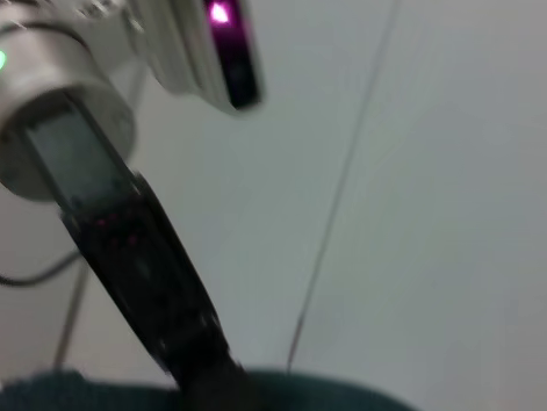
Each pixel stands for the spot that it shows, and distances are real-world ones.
From the point at (475, 238) to the point at (336, 247) it is 6 inches.
The camera depth at the point at (353, 289) is 22 inches.
Measured point to point, the point at (504, 278) and the point at (490, 67) are 6 inches apart.
Seen from the camera, the point at (247, 359) lies at a depth of 26 inches.
The vector from the point at (361, 55) to the point at (247, 359) has a length of 12 inches.
From the lens, the point at (475, 238) is about 18 inches away.
The range from the camera to the point at (490, 67) is 19 inches.
Measured from the camera, the closer of the point at (504, 278) and the point at (336, 247) is the point at (504, 278).
